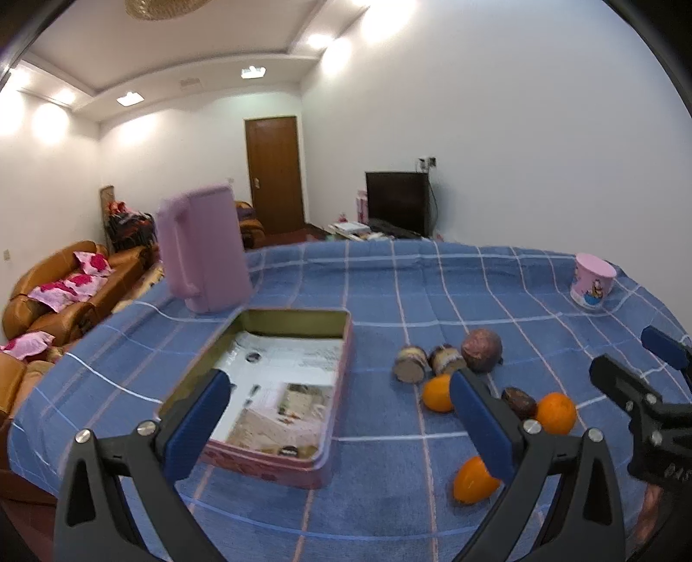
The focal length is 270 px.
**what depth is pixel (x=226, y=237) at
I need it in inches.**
16.5 inches

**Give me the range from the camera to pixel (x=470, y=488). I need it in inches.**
5.1 inches

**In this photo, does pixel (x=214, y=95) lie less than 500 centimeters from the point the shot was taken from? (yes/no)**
Yes

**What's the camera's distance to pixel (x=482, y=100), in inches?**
39.5 inches

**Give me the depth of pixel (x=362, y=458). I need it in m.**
0.186 meters

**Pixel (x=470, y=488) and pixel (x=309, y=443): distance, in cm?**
13.6 centimeters

